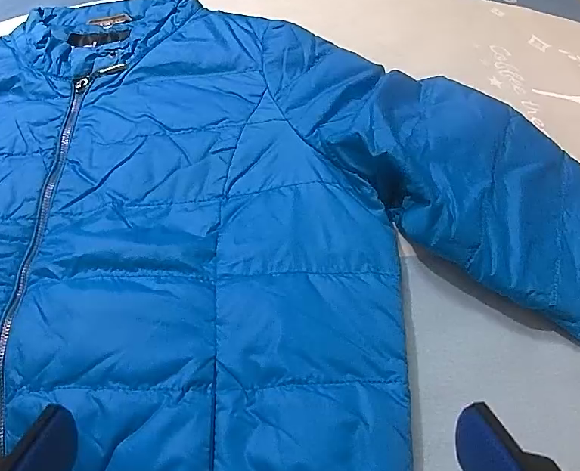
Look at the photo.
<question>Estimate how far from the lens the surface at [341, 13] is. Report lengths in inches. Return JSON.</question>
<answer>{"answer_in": 17.0}</answer>
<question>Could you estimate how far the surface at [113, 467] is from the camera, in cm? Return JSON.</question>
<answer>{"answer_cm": 20.3}</answer>
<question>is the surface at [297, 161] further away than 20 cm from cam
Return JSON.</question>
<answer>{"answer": true}</answer>
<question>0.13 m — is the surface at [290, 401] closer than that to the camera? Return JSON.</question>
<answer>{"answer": false}</answer>
